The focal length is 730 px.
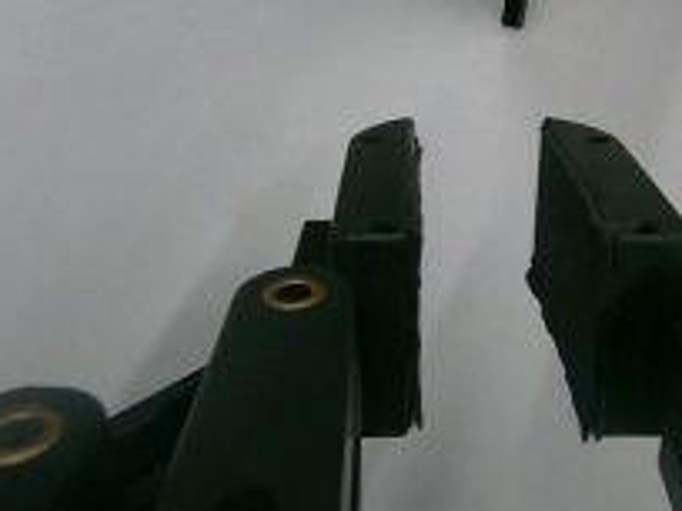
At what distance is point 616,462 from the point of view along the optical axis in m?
0.135

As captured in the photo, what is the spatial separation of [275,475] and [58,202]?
103mm

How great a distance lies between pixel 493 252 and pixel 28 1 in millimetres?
112

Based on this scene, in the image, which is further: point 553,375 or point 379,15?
point 379,15

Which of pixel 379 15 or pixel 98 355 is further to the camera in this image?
pixel 379 15

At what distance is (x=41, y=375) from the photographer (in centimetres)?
12.9

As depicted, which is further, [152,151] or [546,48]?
[546,48]

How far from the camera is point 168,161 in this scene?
0.487 ft

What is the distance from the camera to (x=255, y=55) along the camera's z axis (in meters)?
0.162

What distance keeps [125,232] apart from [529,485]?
0.290 ft

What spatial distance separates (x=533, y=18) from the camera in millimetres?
178

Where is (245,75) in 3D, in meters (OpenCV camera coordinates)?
(-0.020, -0.039, 0.159)

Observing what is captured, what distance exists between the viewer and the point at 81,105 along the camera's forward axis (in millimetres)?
151

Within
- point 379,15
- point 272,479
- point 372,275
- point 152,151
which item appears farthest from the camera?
point 379,15

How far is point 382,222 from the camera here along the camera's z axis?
82 mm

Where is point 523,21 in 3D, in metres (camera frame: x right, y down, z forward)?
(0.046, -0.059, 0.175)

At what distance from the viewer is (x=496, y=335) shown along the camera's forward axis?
0.143m

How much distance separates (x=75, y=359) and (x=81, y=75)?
0.196ft

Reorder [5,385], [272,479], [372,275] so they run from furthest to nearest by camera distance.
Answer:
[5,385]
[372,275]
[272,479]

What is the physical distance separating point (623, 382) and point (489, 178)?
0.264ft

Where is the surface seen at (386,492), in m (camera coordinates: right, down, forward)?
(0.008, 0.041, 0.129)

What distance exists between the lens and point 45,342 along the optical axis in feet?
0.432

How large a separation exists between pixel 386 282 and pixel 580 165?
0.034 m
